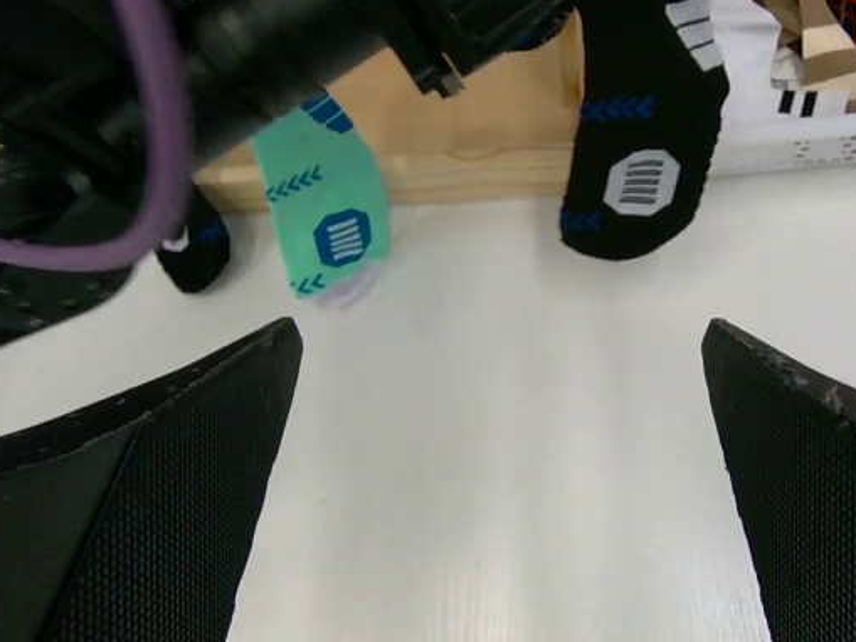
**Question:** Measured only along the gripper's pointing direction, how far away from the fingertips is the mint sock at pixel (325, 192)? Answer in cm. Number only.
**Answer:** 25.4

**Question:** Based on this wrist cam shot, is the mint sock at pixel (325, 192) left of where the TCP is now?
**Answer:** Yes.

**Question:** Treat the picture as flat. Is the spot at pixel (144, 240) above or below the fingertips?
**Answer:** Above.

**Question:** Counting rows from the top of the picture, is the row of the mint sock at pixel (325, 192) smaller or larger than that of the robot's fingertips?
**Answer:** Smaller.

